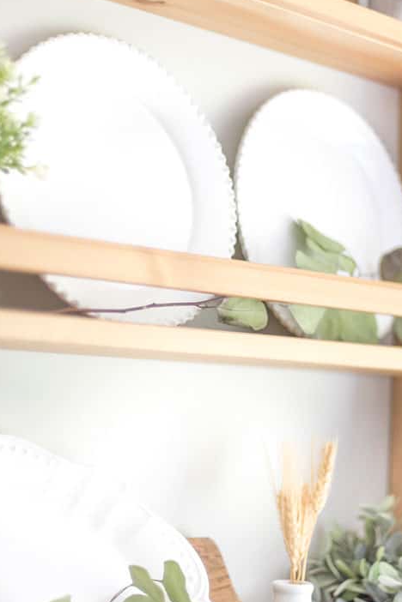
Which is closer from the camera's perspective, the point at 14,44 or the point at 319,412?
the point at 14,44

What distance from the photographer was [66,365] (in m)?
1.13

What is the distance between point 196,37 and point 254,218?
235 millimetres

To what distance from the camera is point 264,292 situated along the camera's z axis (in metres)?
1.03

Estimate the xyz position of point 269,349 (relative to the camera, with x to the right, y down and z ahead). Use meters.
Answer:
(0.07, 0.05, 1.06)

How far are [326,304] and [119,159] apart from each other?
0.28 metres

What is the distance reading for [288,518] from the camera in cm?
113

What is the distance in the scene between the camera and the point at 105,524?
1083mm

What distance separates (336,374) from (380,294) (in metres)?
0.27

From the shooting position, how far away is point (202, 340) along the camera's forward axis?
1.00 metres

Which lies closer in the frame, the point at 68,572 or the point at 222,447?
the point at 68,572

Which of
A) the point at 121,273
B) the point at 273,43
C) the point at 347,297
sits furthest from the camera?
the point at 273,43

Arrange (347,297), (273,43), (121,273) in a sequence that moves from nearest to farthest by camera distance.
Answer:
(121,273) < (347,297) < (273,43)

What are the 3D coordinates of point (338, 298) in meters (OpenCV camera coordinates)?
(0.15, 0.00, 1.09)

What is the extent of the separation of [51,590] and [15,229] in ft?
1.29

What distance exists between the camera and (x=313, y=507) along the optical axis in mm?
1125

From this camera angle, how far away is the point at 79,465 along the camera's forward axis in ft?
3.55

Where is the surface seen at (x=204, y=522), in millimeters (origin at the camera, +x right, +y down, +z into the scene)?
(5, 269, 1233)

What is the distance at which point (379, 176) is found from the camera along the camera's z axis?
4.60ft

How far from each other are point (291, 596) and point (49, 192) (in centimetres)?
50

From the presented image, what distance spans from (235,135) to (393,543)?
0.55 m

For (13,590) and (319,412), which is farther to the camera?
(319,412)

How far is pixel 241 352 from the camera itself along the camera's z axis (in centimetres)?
103
